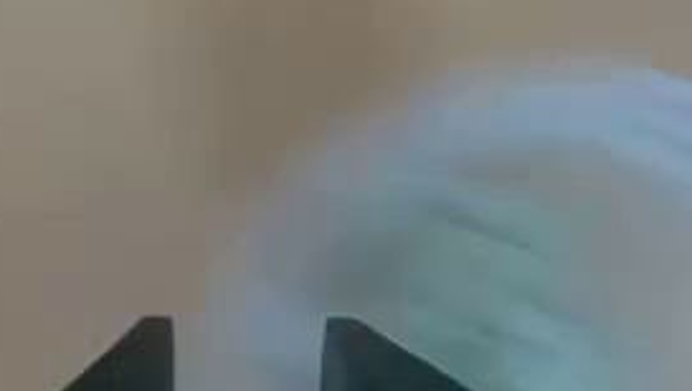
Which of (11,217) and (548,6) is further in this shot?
(548,6)

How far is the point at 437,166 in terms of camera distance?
0.554 feet

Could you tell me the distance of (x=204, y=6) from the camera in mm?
159

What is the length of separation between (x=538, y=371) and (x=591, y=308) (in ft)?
0.053

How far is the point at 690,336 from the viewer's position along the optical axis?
7.04 inches

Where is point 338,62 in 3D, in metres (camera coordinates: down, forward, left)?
(-0.026, 0.165, 0.002)

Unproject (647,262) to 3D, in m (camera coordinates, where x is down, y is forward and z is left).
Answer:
(0.014, 0.177, -0.058)

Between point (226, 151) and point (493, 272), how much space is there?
57mm

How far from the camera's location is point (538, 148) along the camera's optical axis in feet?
0.569

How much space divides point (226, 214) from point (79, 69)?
40mm

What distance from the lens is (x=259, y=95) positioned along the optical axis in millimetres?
161

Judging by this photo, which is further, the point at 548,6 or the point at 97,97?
the point at 548,6

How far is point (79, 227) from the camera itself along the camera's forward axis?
151 millimetres

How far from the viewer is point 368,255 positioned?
165mm

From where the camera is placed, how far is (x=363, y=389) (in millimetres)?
89

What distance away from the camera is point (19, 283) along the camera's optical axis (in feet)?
0.486

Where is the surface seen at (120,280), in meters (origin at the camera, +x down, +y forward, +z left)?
(0.016, 0.153, 0.043)

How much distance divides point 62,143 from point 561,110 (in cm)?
9.8

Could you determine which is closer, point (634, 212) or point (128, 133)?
point (128, 133)

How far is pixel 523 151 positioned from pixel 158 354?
0.331 ft

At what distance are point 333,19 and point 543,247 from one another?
0.199 feet
